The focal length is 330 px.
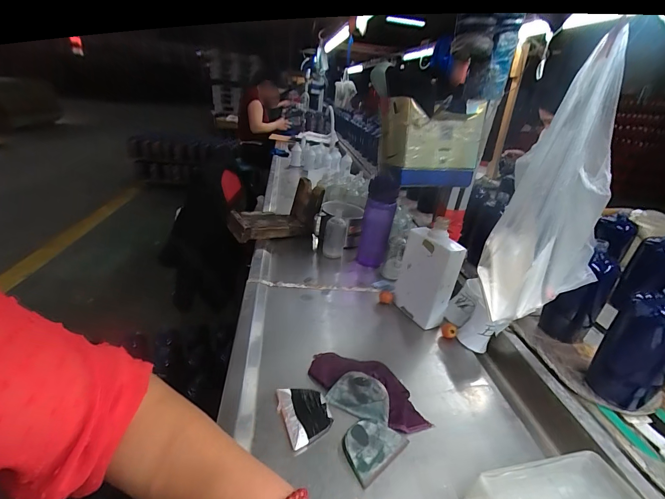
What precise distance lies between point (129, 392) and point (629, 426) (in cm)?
64.8

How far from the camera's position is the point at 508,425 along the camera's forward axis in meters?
0.462

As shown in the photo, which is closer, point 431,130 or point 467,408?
point 467,408

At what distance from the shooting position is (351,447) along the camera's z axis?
388 mm

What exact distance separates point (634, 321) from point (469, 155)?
338 mm

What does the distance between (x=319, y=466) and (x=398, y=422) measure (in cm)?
12.1

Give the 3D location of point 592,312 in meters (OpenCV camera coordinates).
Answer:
(0.479, 0.115, 0.603)

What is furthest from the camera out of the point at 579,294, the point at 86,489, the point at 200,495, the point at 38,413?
the point at 579,294

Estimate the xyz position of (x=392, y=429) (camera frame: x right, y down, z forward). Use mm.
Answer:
(77, 231, 421)

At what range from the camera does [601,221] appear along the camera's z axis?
83.3cm

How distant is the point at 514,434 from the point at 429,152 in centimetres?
43.2

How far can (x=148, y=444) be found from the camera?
0.266 metres

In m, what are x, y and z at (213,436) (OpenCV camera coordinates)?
(-0.102, 0.161, 0.284)

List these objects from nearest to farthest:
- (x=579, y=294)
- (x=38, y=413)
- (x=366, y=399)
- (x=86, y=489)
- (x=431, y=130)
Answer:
(x=38, y=413)
(x=86, y=489)
(x=366, y=399)
(x=431, y=130)
(x=579, y=294)

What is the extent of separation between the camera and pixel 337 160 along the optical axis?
5.604 feet

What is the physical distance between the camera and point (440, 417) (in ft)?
1.512

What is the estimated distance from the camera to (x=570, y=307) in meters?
0.617

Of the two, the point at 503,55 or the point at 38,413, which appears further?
the point at 503,55

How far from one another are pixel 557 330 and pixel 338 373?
45.2 cm

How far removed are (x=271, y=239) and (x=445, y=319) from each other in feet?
1.584

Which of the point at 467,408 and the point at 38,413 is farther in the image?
the point at 467,408

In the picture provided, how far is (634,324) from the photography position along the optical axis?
469 mm

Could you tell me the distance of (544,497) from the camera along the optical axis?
0.334 metres
